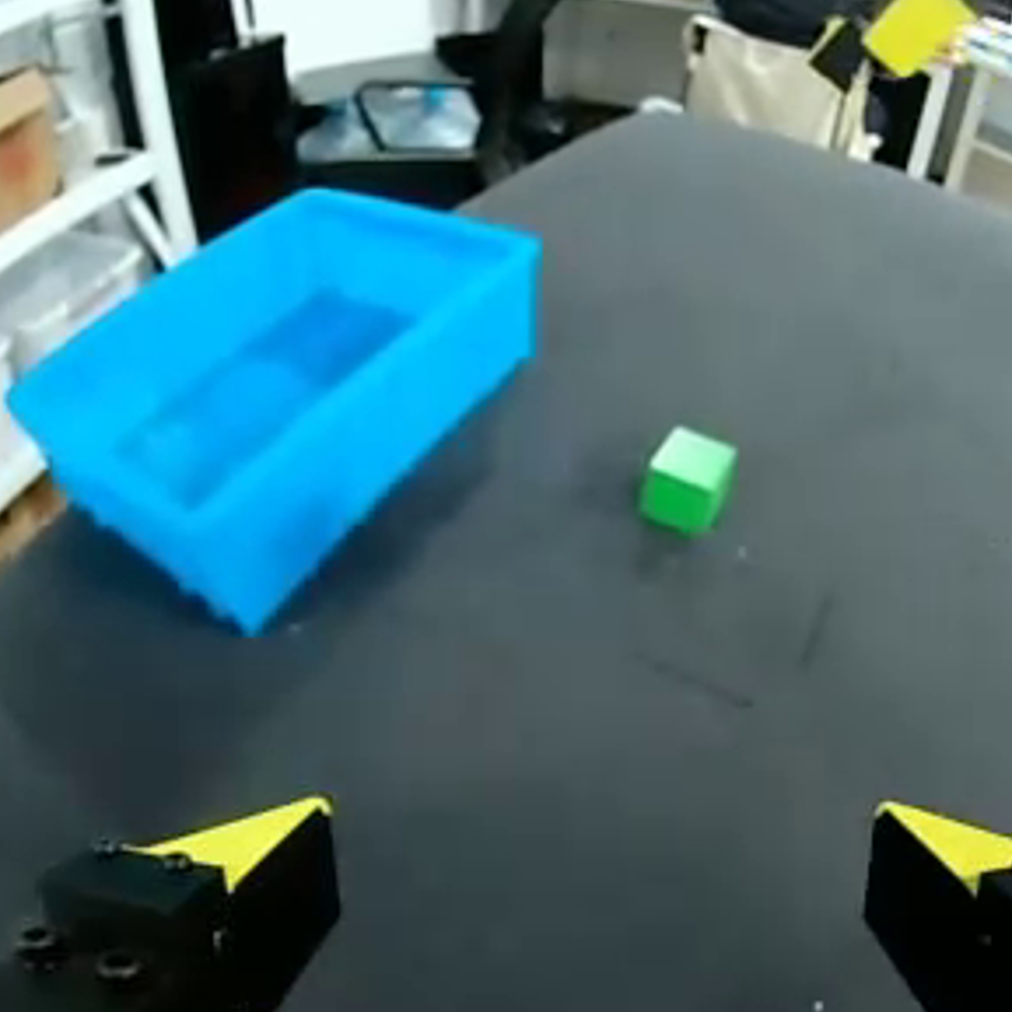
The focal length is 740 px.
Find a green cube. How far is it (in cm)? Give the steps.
Location: (684, 477)
Edges: (671, 529), (702, 436)
Size in the image = √((702 − 671)² + (529 − 436)²) = 98 px
Physical size ≈ 4.2 cm
Depth = focal length × physical size / size in the image = 740 × 4.2 / 98 = 31.7 cm
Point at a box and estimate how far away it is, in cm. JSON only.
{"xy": [379, 460], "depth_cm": 30.8}
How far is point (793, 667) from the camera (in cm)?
28.0
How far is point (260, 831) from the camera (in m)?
0.087
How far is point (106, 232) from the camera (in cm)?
127.3
